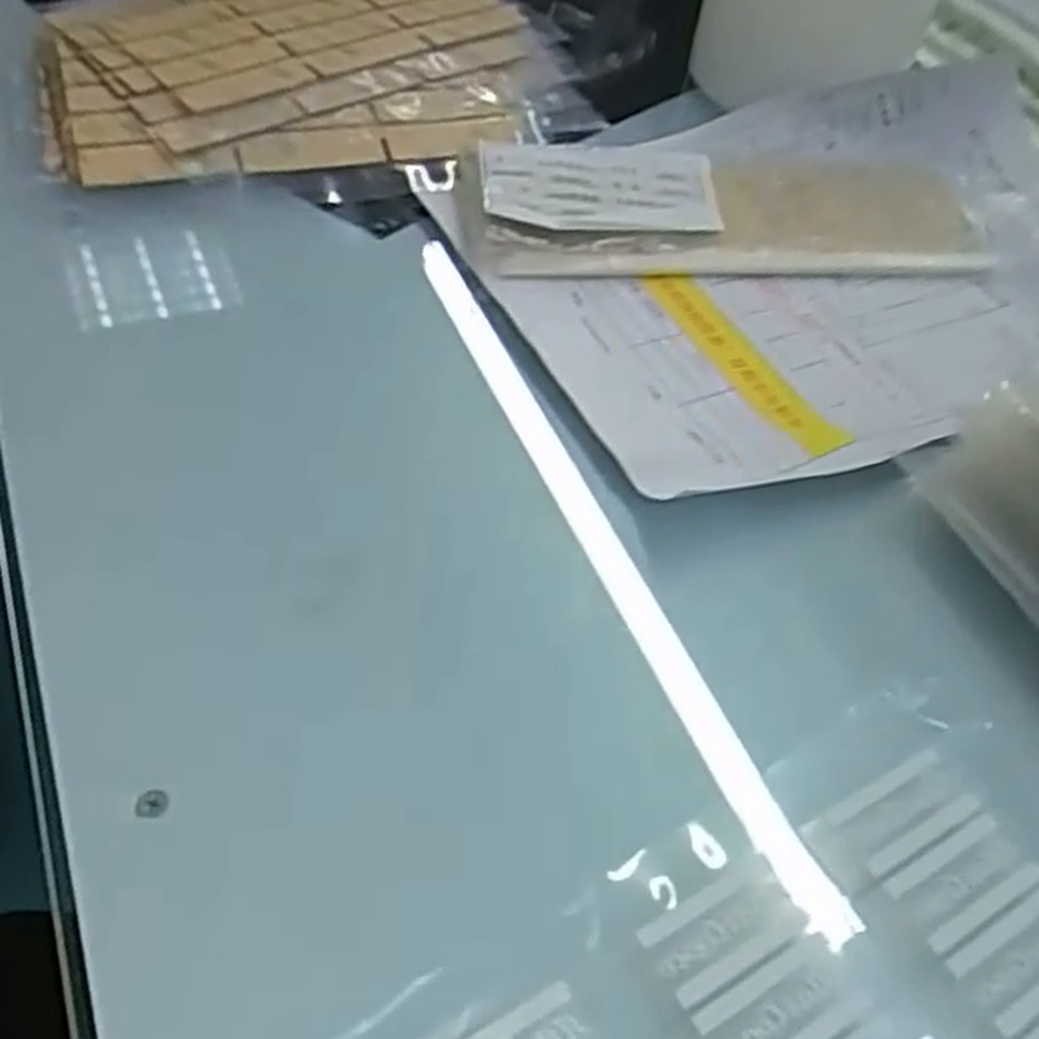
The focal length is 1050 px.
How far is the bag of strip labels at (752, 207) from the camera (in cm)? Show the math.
Edges: (456, 210), (965, 210)
True size ≈ 21.6 cm
Size in the image = 965 − 456 = 509 px
Depth = focal length × true size / size in the image = 1050 × 21.6 / 509 = 44.6 cm
